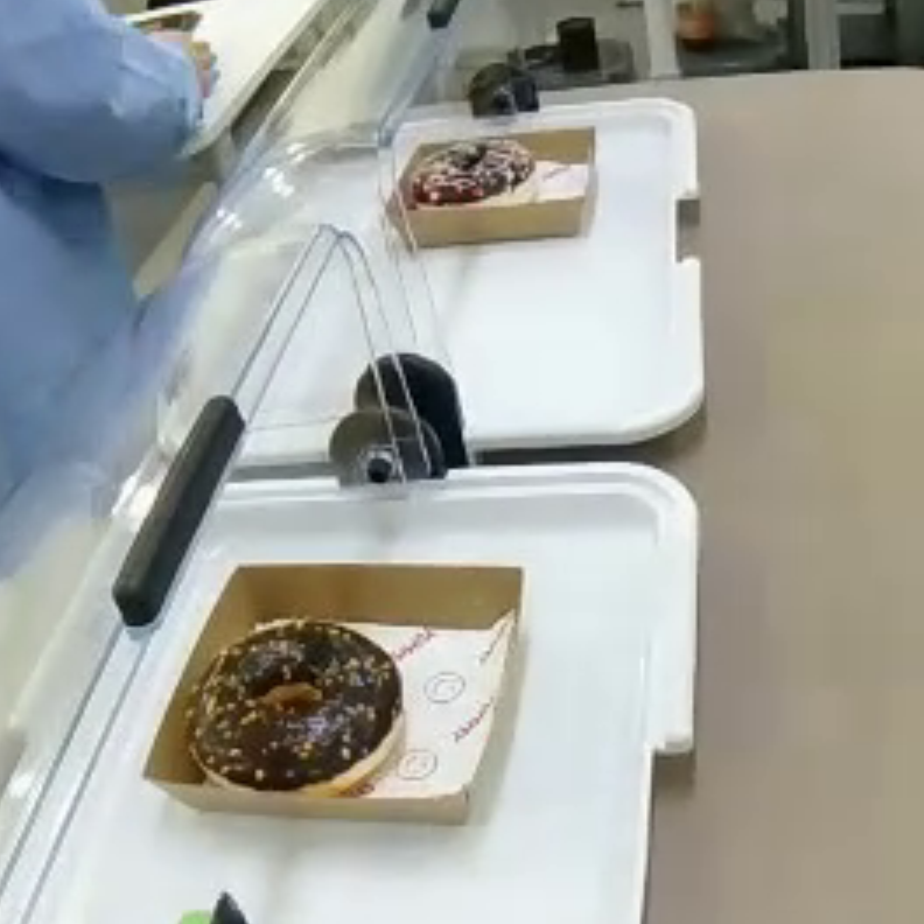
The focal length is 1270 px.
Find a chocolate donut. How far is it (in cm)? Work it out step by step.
Pixel: (299, 708)
Endpoints: (194, 707), (400, 707)
Size in the image = 400 − 194 = 206 px
True size ≈ 8.8 cm
Depth = focal length × true size / size in the image = 1270 × 8.8 / 206 = 54.3 cm
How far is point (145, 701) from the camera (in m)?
0.576
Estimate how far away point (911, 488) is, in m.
0.621
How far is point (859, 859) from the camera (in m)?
0.464
